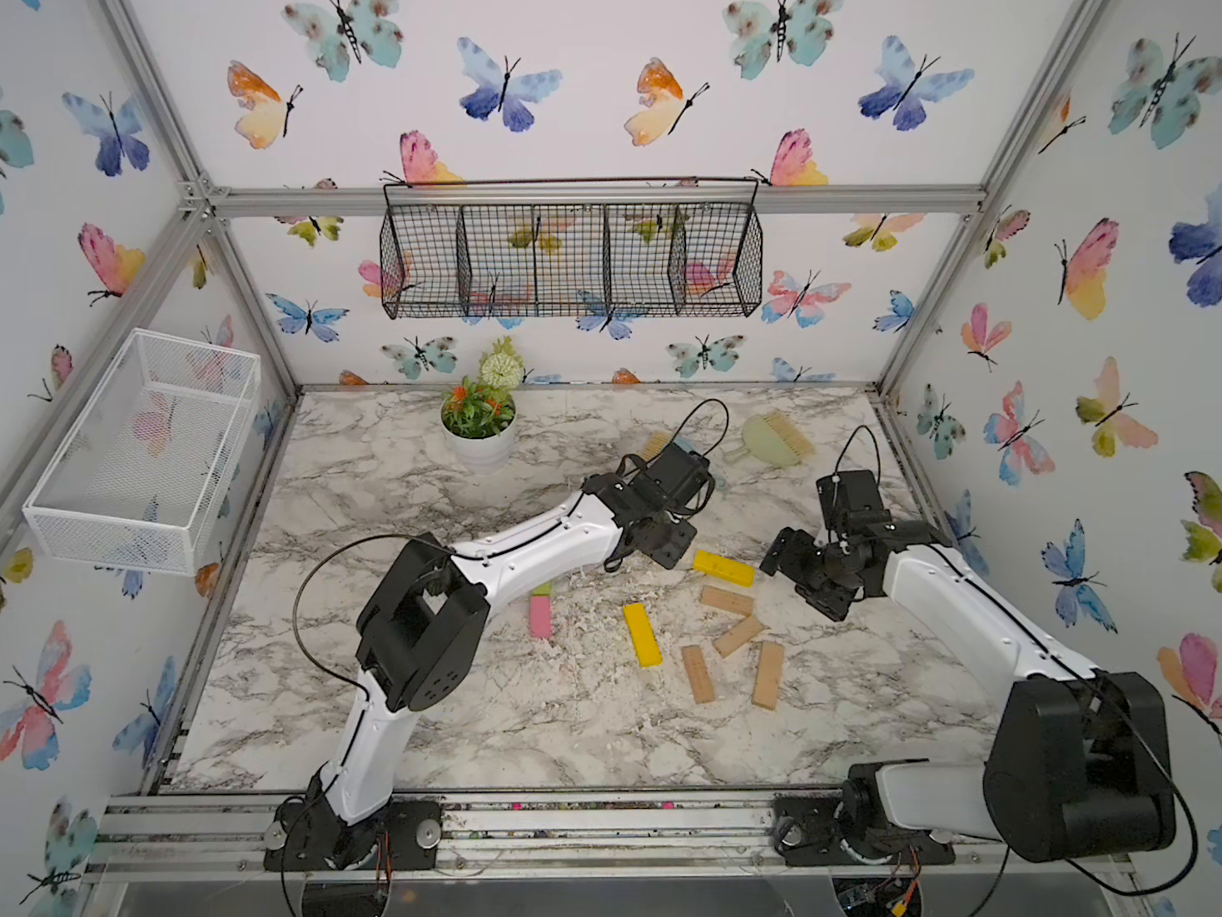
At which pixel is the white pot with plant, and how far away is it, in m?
(479, 411), 0.976 m
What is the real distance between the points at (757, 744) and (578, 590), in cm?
31.9
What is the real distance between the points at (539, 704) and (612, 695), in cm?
10.0
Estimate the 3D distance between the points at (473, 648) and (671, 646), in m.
0.46
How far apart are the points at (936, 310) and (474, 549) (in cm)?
97.5
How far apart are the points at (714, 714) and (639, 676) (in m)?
0.11
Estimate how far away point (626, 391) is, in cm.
123.6
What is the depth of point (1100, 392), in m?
0.78
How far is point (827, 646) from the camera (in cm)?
91.3
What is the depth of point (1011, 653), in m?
0.47
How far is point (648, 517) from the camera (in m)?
0.66
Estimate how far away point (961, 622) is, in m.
0.52
